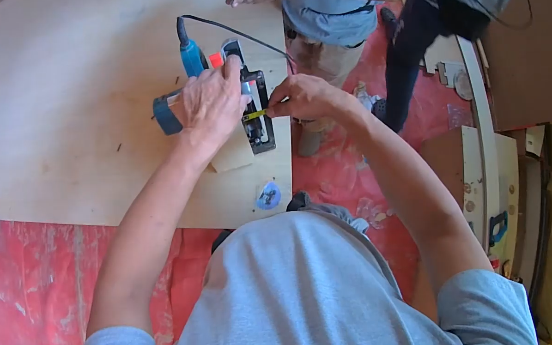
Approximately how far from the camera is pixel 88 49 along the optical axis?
2.523ft

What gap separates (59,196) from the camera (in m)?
0.713

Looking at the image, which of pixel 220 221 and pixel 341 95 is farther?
pixel 220 221

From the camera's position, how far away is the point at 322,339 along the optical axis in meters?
0.229

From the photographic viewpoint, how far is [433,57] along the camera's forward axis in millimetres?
1621

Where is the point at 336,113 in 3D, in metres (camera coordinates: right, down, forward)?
(0.097, -0.093, 0.438)

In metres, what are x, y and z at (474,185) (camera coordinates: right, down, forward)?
(0.981, 0.028, 1.151)

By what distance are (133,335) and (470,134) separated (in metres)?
1.515

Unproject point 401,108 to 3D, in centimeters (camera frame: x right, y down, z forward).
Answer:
(66.6, -34.5, 136.8)

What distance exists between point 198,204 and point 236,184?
0.356ft

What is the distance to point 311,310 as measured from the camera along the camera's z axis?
0.269 meters

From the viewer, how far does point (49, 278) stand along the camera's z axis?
141.8 cm

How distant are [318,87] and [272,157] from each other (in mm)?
308

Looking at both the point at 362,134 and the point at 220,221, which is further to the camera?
the point at 220,221

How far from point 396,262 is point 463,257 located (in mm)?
1340

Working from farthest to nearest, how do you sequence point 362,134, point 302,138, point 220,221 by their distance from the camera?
point 302,138 > point 220,221 > point 362,134

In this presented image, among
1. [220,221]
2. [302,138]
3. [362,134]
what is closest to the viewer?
[362,134]

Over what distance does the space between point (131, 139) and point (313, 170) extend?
3.342 feet

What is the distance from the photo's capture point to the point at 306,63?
108.5 cm

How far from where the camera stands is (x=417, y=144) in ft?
5.511

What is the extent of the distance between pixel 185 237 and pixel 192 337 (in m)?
1.346

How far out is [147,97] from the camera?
0.758 metres
